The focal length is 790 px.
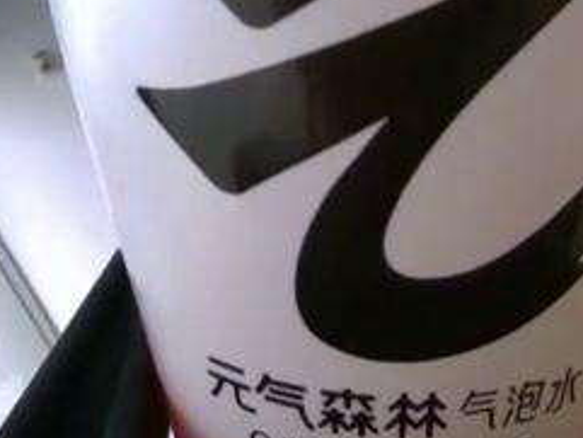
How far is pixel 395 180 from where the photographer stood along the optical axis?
63 millimetres

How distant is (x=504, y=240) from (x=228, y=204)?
0.077 ft

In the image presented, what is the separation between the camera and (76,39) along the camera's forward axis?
69mm

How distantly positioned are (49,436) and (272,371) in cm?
2.6

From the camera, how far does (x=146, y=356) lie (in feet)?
0.300

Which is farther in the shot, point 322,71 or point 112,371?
point 112,371

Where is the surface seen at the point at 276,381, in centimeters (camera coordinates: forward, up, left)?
(7.6, -1.6, 0.1)

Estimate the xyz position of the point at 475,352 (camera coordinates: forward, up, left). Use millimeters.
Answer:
(72, -12, -17)

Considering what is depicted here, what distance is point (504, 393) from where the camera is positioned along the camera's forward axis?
7.5 centimetres

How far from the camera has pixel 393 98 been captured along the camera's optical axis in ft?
0.196

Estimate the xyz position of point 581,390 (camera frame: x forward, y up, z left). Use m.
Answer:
(0.079, -0.018, -0.030)

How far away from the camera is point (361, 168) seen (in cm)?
6.3

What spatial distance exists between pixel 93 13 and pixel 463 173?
0.032m

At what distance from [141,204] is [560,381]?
0.145ft

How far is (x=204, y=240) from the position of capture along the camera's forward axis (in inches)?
2.78

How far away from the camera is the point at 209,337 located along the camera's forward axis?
7.7 centimetres

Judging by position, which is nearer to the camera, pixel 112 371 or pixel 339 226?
pixel 339 226

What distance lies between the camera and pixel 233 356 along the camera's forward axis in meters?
0.077

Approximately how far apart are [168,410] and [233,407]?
17mm

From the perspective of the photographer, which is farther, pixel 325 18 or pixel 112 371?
pixel 112 371

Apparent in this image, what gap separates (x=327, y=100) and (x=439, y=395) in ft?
0.103
